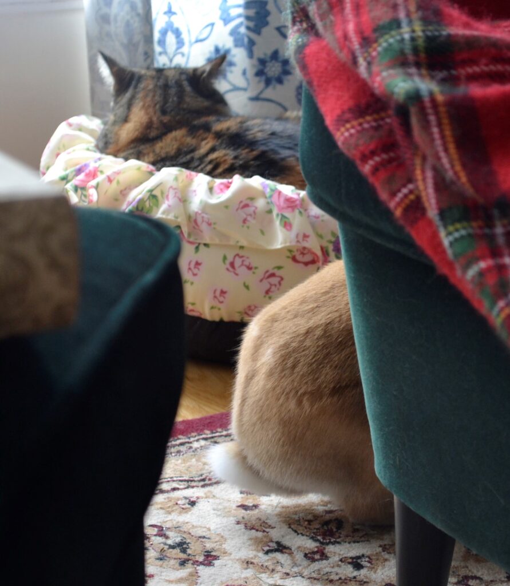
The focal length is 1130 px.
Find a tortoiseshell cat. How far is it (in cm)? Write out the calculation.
Position in the image: (194, 125)
Endpoints: (113, 99), (297, 161)
Apparent size = √((297 - 113)² + (161 - 99)²) = 194 px
Real size ≈ 29.8 cm
Depth = focal length × real size / apparent size = 1130 × 29.8 / 194 = 173.6 cm
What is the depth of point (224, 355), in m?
1.623
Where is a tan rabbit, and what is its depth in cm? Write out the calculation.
Position in the image: (304, 405)
Endpoints: (295, 287), (311, 491)
Apparent size = √((311 - 295)² + (491 - 287)²) = 205 px
Real size ≈ 20.4 cm
Depth = focal length × real size / apparent size = 1130 × 20.4 / 205 = 112.4 cm
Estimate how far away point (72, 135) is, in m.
1.793
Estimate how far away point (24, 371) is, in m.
0.721
